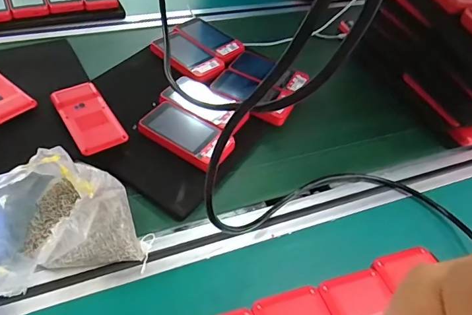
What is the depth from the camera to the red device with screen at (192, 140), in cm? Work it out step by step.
Edge pixels: (147, 113), (224, 160)
Actual size across the view: about 11.7 cm
Apparent size = sqrt((224 - 147)^2 + (160 - 113)^2) = 90 px
Focal length: about 400 px
Depth = focal length * actual size / apparent size = 400 * 11.7 / 90 = 52.0 cm
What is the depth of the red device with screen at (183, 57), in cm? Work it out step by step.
Edge pixels: (158, 39), (216, 76)
Actual size across the view: about 11.2 cm
Apparent size = sqrt((216 - 158)^2 + (76 - 39)^2) = 69 px
Depth = focal length * actual size / apparent size = 400 * 11.2 / 69 = 64.9 cm
